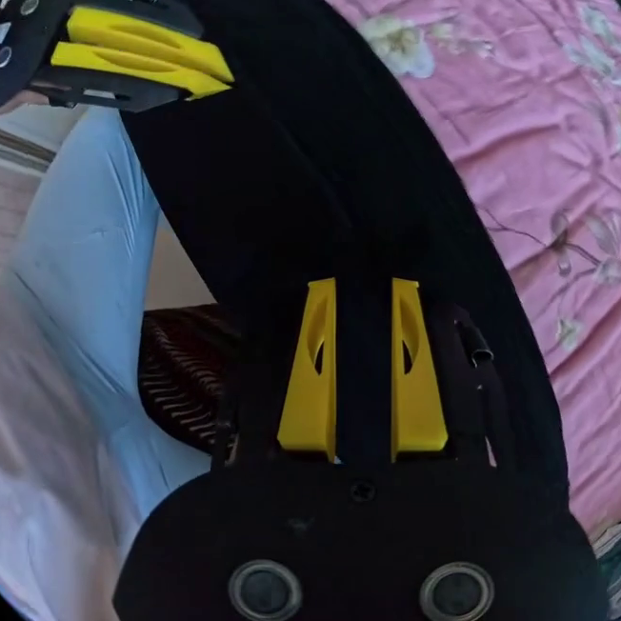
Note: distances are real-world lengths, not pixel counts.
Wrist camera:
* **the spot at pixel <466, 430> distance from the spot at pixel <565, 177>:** 22.8cm
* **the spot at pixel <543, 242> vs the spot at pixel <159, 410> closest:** the spot at pixel <543, 242>
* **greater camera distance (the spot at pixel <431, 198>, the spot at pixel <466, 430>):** the spot at pixel <431, 198>
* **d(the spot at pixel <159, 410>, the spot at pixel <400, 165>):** 33.3cm
